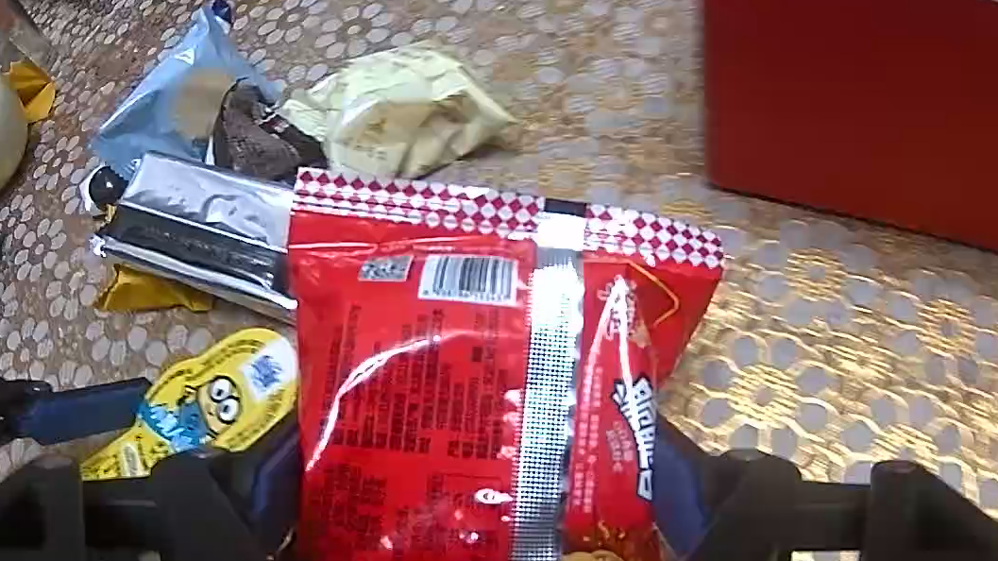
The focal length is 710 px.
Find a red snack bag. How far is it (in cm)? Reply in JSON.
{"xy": [490, 345], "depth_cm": 12.6}
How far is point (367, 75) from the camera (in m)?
0.247
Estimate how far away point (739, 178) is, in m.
0.225
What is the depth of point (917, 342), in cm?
18.8
